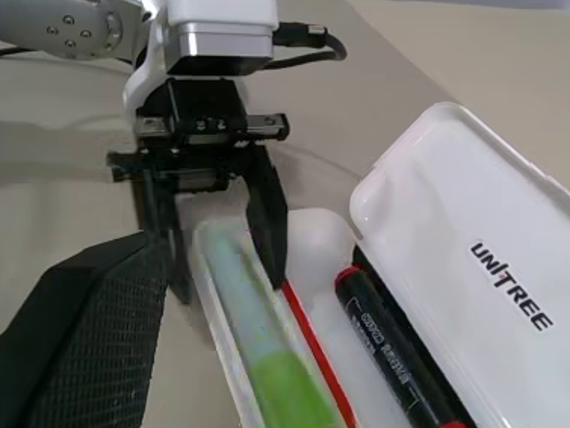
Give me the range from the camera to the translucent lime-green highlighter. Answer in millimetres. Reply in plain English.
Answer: The camera is separated from the translucent lime-green highlighter by 268 mm.
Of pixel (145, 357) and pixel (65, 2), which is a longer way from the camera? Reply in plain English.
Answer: Of pixel (145, 357) and pixel (65, 2), the more remote from the camera is pixel (65, 2).
